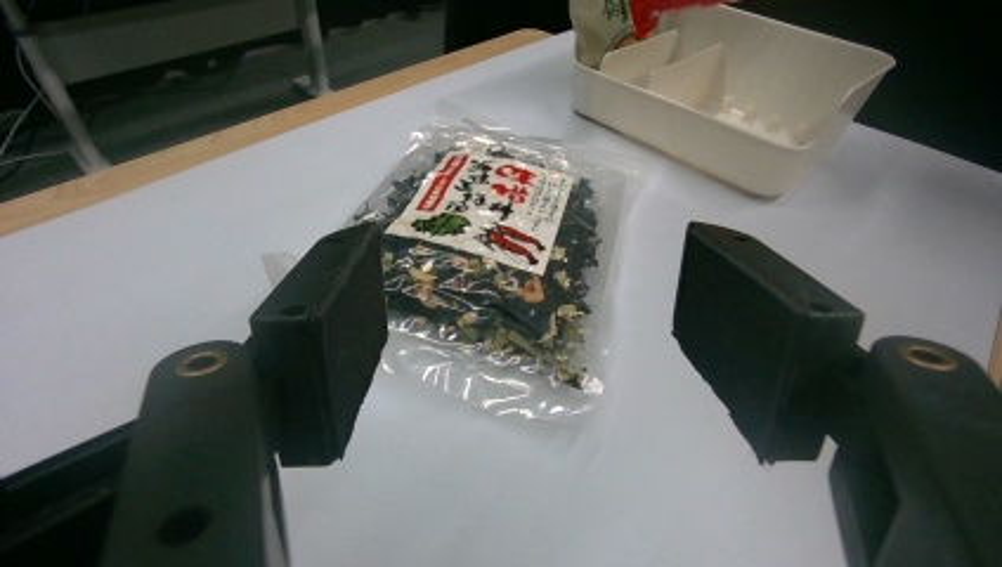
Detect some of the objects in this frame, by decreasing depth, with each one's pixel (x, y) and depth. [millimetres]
- white plastic bin: [743, 98], 501 mm
- clear plastic food packet: [497, 253], 307 mm

